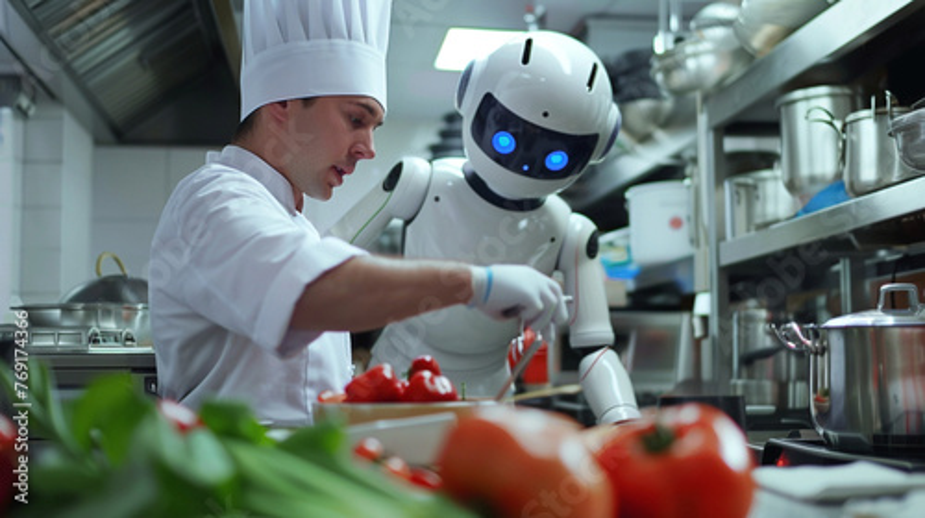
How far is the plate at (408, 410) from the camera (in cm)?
75.8
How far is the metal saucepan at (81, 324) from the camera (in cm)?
203.5
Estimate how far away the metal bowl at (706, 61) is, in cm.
257.0
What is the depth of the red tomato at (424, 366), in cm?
95.7
